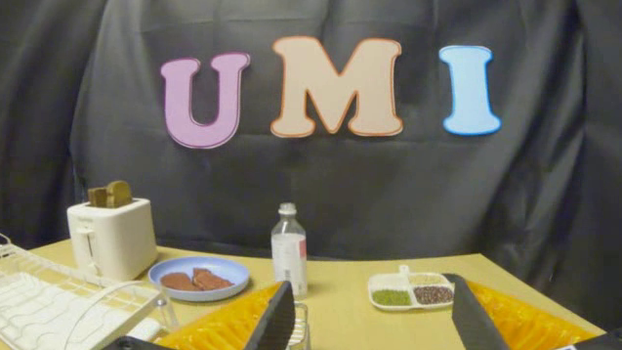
**Question:** What depth does the camera see the point at (107, 196) at? Roughly is fine. Tell me briefly.
**Answer:** Close to 59 cm.

**Question:** What depth does the camera see the point at (422, 278) at? Roughly is fine. Tell me briefly.
**Answer:** Close to 57 cm.

**Question:** What depth does the camera see the point at (526, 76) at? Roughly is fine. Tell me briefly.
**Answer:** Close to 74 cm.

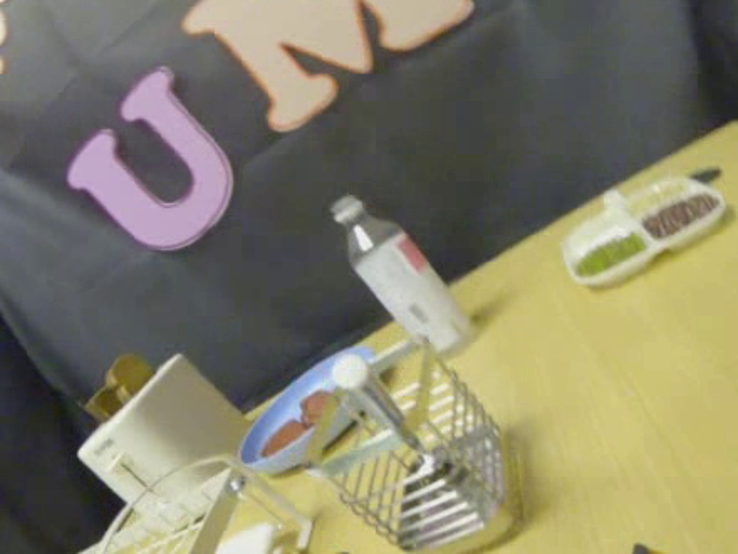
**Question:** What depth does the camera see the point at (715, 338) at? Roughly is fine. Tell me briefly.
**Answer:** Close to 29 cm.

**Question:** What depth does the camera see the point at (299, 15) at? Roughly is fine. Tell me briefly.
**Answer:** Close to 77 cm.

**Question:** What depth does the camera see the point at (420, 99) at? Roughly is fine. Tell me briefly.
**Answer:** Close to 78 cm.

